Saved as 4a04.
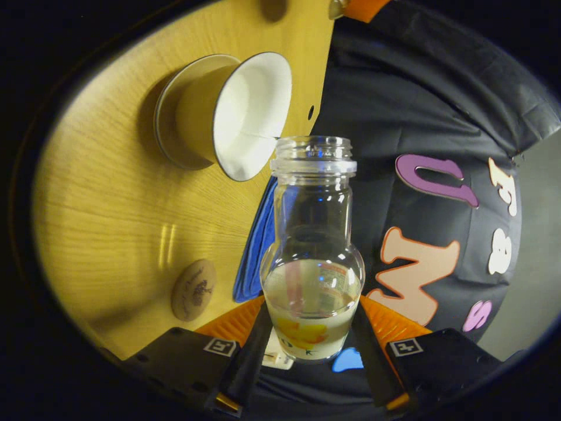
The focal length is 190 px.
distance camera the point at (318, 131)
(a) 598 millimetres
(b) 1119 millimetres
a
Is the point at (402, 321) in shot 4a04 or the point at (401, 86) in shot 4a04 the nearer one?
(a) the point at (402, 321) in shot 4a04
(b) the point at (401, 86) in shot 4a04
a
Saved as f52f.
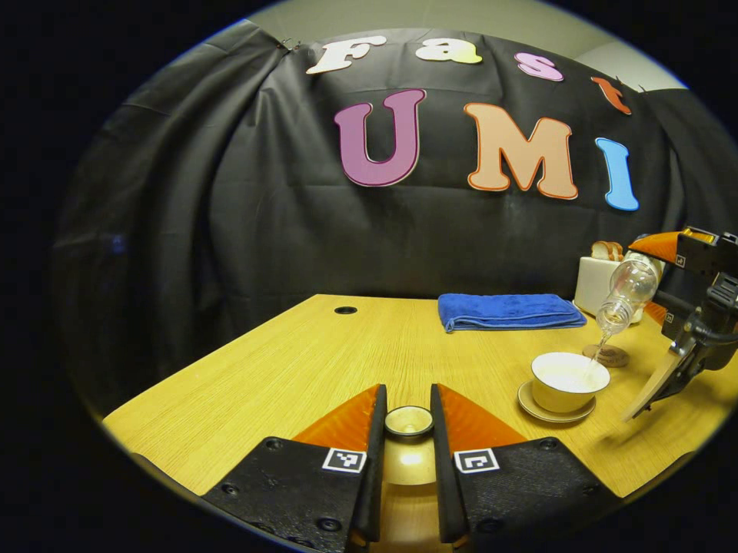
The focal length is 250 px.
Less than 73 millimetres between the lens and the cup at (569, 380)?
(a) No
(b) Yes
a
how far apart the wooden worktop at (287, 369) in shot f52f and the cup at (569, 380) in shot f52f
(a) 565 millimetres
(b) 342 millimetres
b
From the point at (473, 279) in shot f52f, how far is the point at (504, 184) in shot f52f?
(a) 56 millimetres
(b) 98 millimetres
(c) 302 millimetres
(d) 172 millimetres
c
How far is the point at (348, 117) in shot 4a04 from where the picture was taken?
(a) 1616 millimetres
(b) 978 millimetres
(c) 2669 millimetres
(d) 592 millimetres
d
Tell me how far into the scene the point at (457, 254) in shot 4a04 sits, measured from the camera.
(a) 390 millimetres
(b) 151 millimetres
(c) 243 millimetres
a
